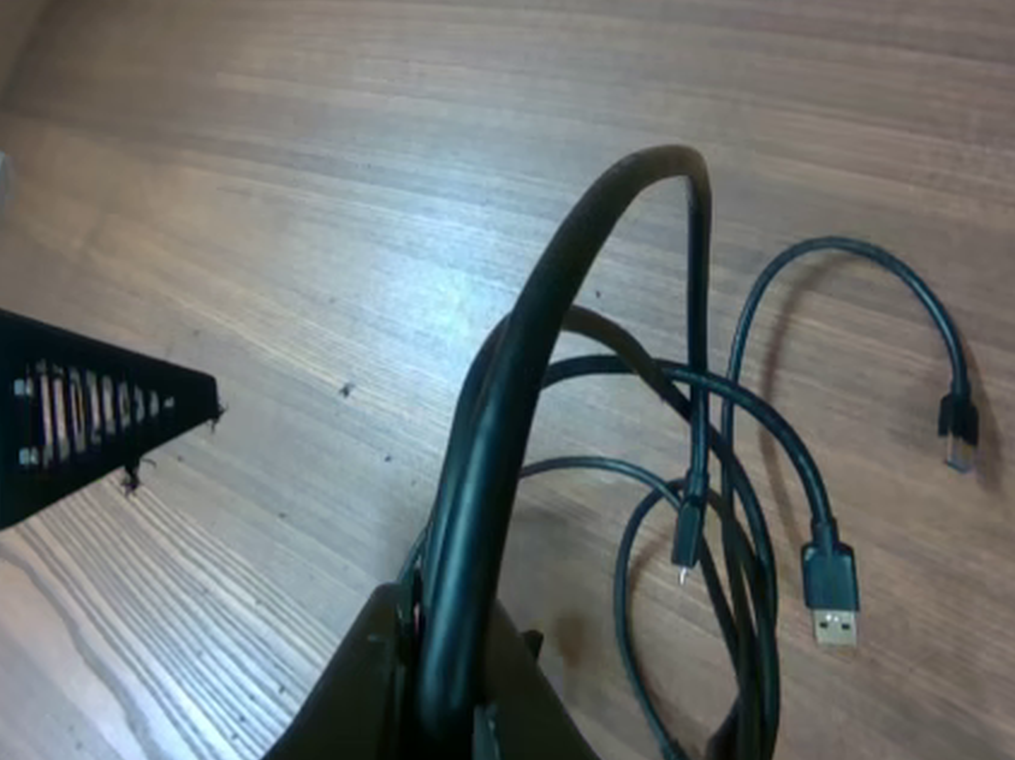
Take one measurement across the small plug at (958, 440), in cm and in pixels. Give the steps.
Physical span: about 3.2 cm
Edge pixels: (958, 395), (958, 470)
Span in pixels = 470 - 395 = 75 px
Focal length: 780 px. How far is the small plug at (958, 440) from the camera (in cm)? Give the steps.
Distance from the camera = focal length * physical span / span in pixels = 780 * 3.2 / 75 = 33.3 cm
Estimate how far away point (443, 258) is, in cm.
48.7
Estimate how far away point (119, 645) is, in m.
0.522
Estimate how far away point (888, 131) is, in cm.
38.3
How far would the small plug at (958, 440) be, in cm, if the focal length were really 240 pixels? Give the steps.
Distance from the camera = focal length * physical span / span in pixels = 240 * 3.2 / 75 = 10.2 cm
